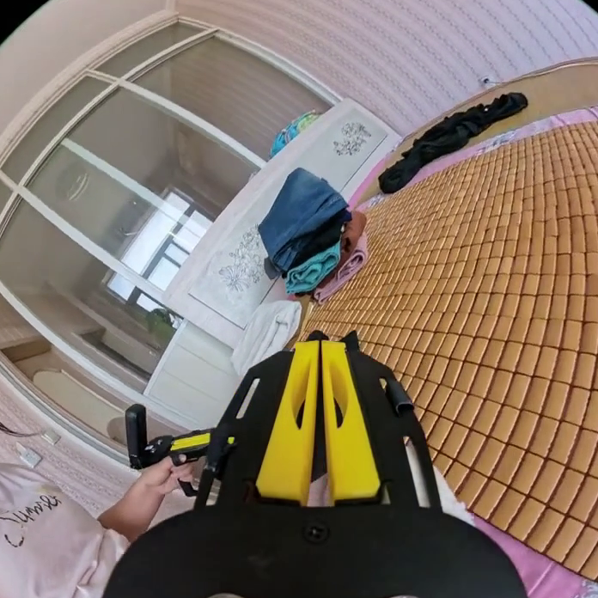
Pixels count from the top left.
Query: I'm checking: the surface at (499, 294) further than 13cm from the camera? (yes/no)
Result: yes
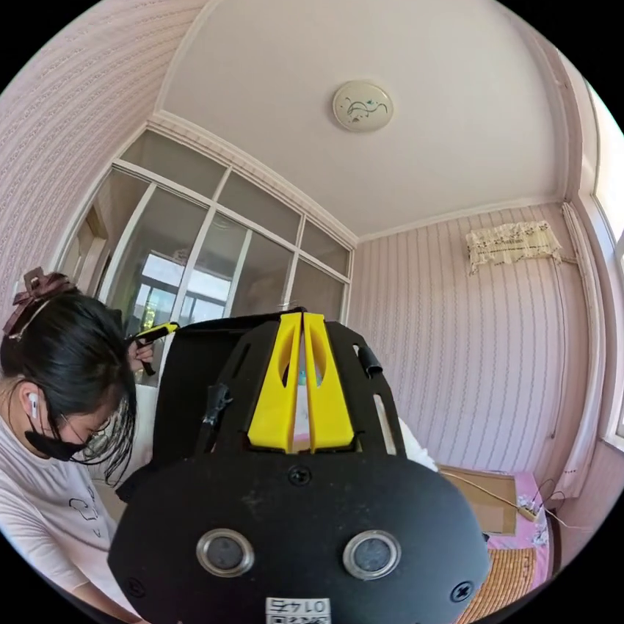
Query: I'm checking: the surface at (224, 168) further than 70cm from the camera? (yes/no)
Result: yes
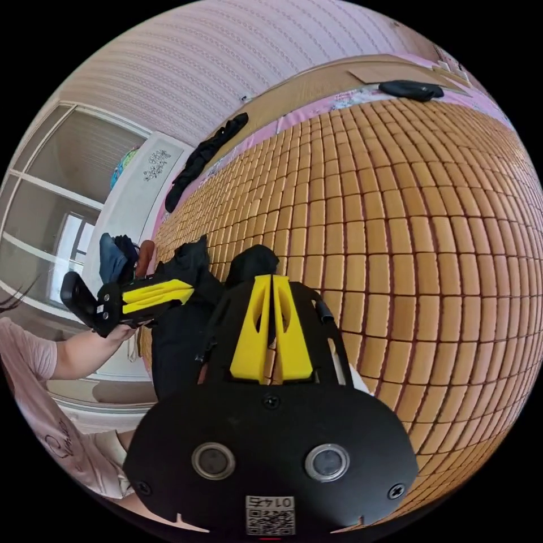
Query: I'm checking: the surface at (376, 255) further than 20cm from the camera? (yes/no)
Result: no
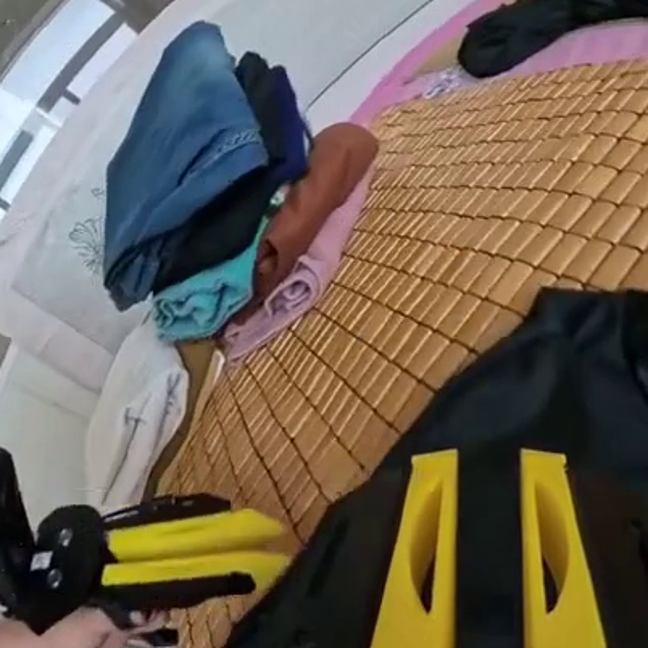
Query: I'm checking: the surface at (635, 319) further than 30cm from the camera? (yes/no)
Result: no
